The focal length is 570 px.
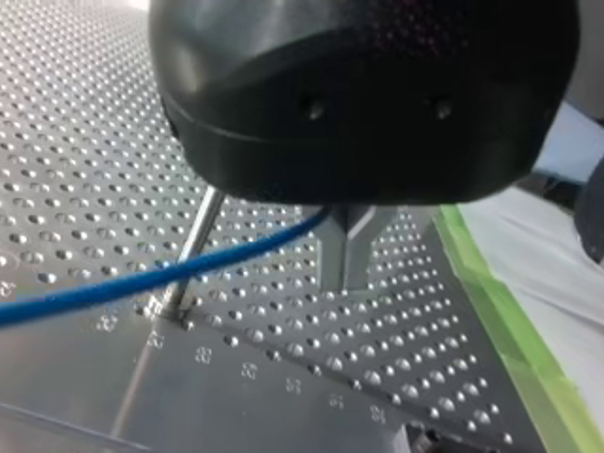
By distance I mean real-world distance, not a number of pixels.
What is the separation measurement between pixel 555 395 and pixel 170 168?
277 mm

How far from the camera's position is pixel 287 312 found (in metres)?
0.286

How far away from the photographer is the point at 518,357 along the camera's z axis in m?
0.352

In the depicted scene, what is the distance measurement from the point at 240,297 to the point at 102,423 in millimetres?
108

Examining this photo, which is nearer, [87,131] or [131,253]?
[131,253]

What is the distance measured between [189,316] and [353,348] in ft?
0.279

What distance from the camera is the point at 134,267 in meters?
0.268

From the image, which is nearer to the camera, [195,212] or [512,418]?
[512,418]

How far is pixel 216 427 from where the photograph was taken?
201mm

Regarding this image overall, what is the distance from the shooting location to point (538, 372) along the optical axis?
346 millimetres

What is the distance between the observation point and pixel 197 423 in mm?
200

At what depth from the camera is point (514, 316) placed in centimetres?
40.8

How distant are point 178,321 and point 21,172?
127mm

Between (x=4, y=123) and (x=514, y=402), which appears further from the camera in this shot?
(x=4, y=123)

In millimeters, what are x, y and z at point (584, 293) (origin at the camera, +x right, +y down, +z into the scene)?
(273, 65, 556)

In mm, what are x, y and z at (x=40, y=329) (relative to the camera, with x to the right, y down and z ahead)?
(-95, 37, 207)

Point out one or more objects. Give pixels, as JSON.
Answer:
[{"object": "thin blue cable", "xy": [83, 293]}, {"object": "thin upright post", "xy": [195, 248]}]

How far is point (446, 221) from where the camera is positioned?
0.540m
